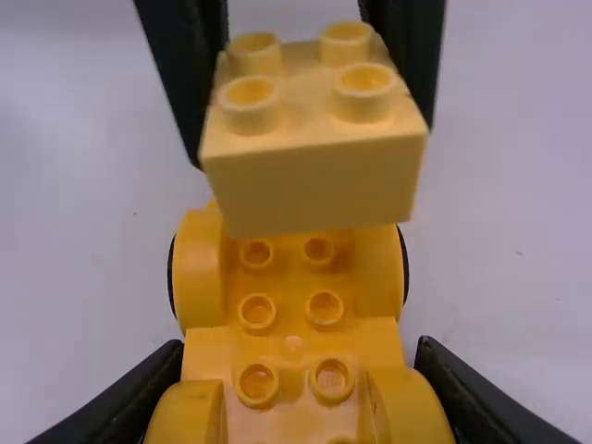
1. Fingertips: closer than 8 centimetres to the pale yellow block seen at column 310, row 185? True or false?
True
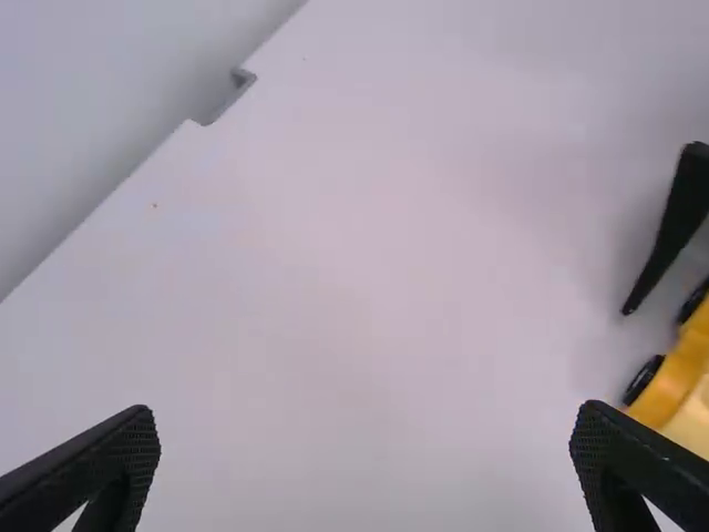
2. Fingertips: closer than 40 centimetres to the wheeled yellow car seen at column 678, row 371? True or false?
True
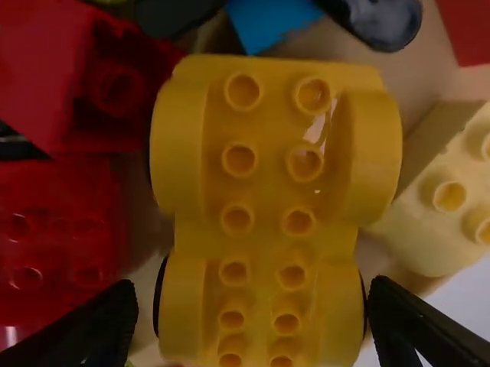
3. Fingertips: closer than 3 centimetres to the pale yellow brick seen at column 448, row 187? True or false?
False
